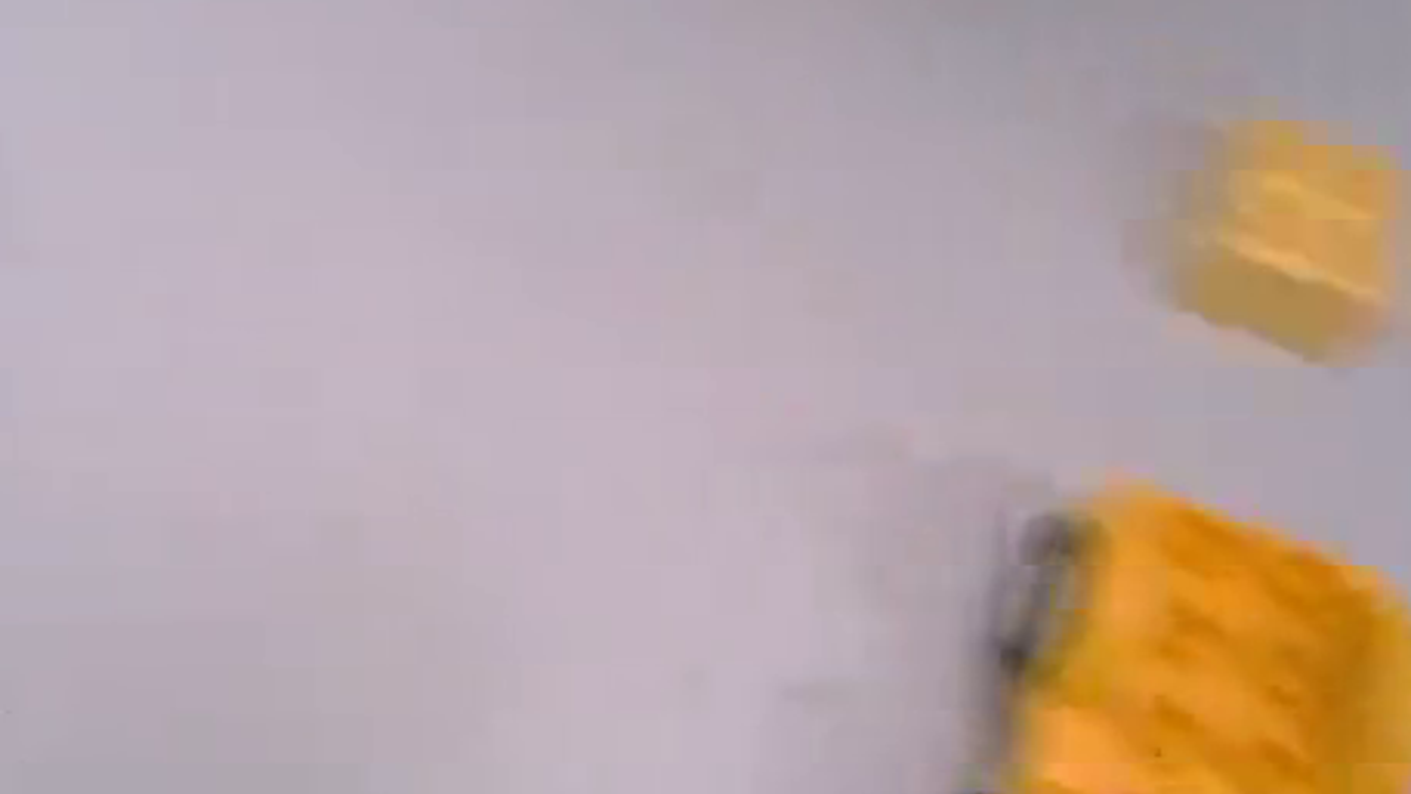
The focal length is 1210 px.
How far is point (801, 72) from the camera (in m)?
0.257
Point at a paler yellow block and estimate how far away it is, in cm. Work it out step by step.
Position in the image: (1301, 248)
Opposite edges: (1270, 339), (1336, 142)
Apparent size = √((1336 - 1270)² + (339 - 142)²) = 208 px
True size ≈ 4.2 cm
Distance = focal length · true size / apparent size = 1210 · 4.2 / 208 = 24.4 cm
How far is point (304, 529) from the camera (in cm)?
20.7
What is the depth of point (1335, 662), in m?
0.180
